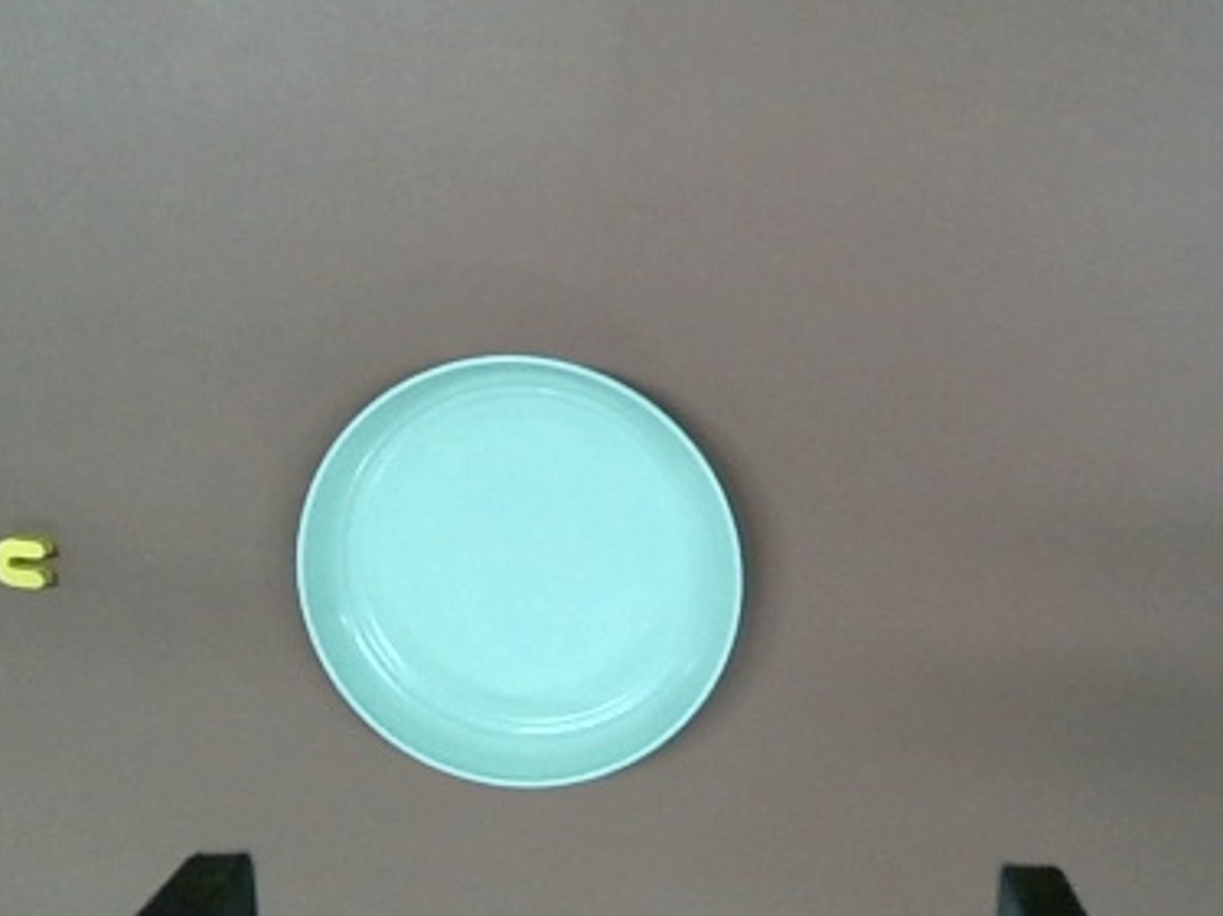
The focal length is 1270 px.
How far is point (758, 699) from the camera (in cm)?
59.2
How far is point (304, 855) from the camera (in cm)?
61.8
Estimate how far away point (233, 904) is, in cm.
14.3
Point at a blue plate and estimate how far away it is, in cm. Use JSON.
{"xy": [523, 555], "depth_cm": 57.7}
